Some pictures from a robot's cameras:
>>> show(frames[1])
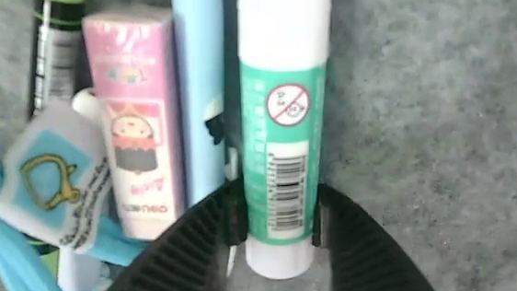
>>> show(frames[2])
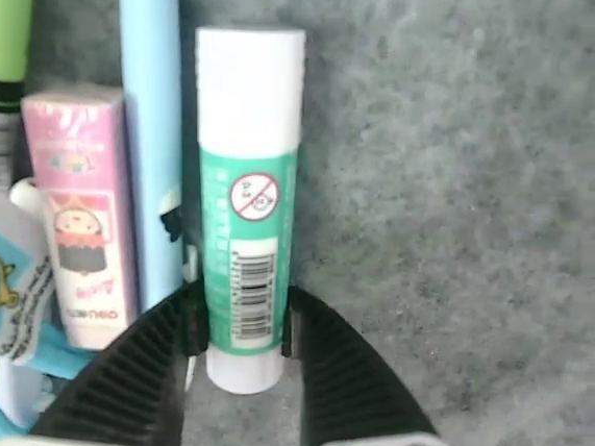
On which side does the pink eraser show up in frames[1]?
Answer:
left
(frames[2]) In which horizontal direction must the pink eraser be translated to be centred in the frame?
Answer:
right
